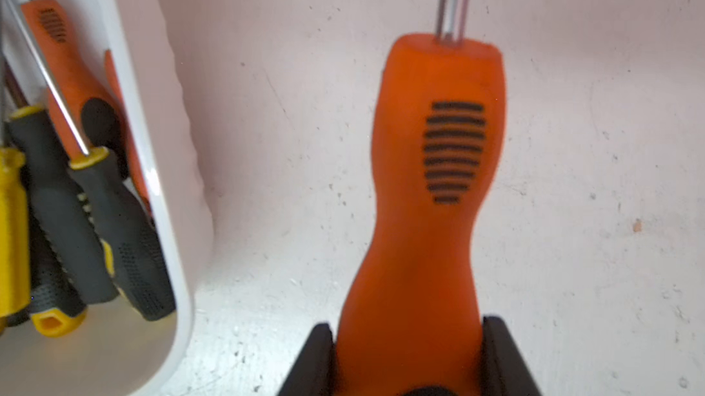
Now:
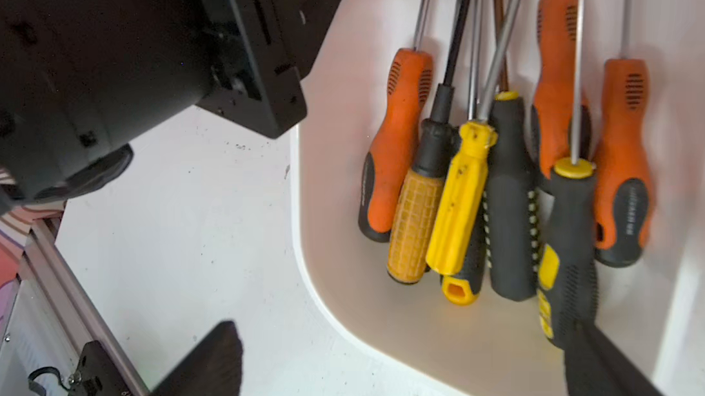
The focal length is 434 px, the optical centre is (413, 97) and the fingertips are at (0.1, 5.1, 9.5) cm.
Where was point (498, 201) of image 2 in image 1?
[50, 217]
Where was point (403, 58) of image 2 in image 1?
out of view
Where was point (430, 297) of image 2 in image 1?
[22, 344]
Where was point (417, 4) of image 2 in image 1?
out of view
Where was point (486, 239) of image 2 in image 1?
[57, 259]
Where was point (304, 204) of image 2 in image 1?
out of view
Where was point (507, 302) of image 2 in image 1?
[103, 305]
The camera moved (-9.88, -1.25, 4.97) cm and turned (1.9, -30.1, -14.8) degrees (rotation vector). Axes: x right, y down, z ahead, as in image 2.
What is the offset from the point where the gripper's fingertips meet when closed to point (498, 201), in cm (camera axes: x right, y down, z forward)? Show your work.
Same point in image 1: (50, 217)
Lens distortion: small
Without the rotation = (50, 217) rotated by (-1.9, 30.1, 14.8) degrees = (321, 153)
Parallax in x = 321 - 498 = -177 px
Pixels from centre = 321 - 413 = -92 px
Depth = (focal length · move right - pixels from centre · move ahead) / parallax = (434 · (-9.88) - (-92) · 4.97) / (-177) = (-4287.92 - (-457.24)) / (-177) = -3830.68 / (-177) = 21.6 cm
Right of the camera ≈ 4.2 cm
Down from the camera ≈ 4.8 cm
Offset = (right, down, depth) - fingertips = (4.2, 4.8, 21.6) - (0.1, 5.1, 9.5) = (4.1, -0.3, 12.1) cm
Would closing now pinch that exact spot? no
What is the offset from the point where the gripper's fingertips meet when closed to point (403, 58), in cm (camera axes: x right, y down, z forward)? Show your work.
Same point in image 1: out of view, so can't triangulate
Depth by eye ≈ 23.7 cm
Right of the camera = (x - centre x) · depth / focal length = (403 - 413) · 23.7 / 434 = -0.5 cm
Down from the camera = (y - centre y) · depth / focal length = (58 - 97) · 23.7 / 434 = -2.1 cm
Offset = (right, down, depth) - fingertips = (-0.5, -2.1, 23.7) - (0.1, 5.1, 9.5) = (-0.6, -7.2, 14.2) cm
Would closing now pinch that exact spot? no
